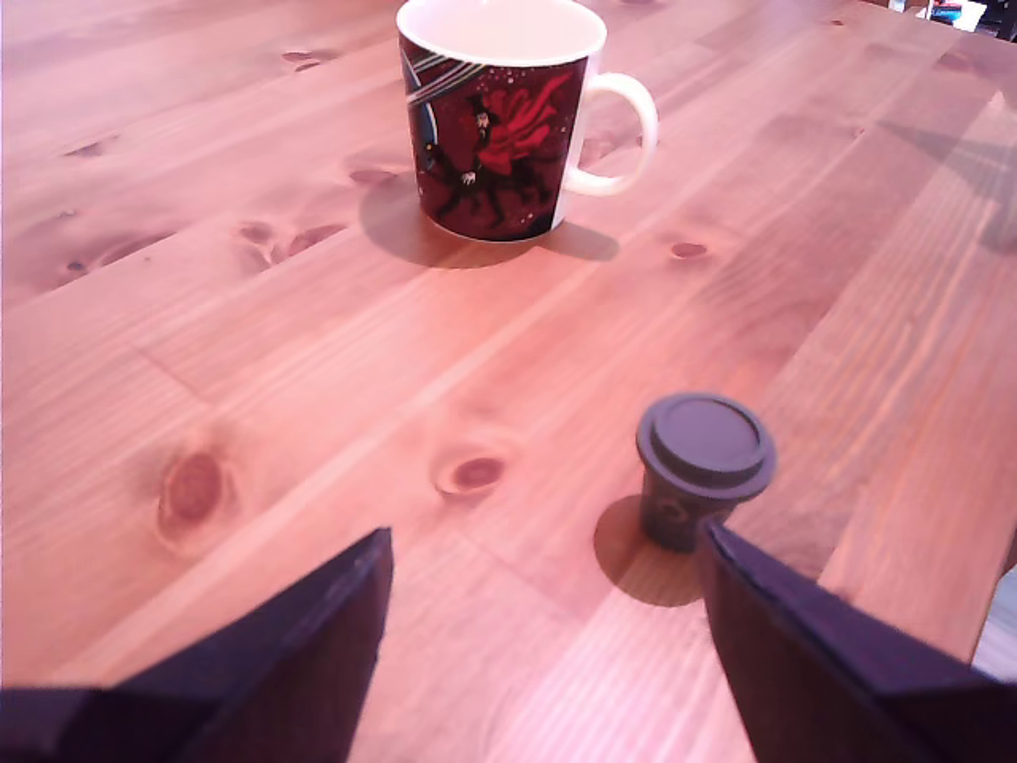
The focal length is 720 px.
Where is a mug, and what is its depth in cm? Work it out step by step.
Location: (501, 118)
Edge pixels: (411, 127), (650, 97)
Size in pixels = √((650 − 411)² + (127 − 97)²) = 241 px
True size ≈ 9.6 cm
Depth = focal length × true size ÷ size in pixels = 720 × 9.6 ÷ 241 = 28.7 cm
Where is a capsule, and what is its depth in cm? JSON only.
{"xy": [703, 471], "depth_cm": 17.9}
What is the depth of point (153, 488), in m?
0.21
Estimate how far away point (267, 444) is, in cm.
22.8
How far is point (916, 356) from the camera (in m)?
0.28
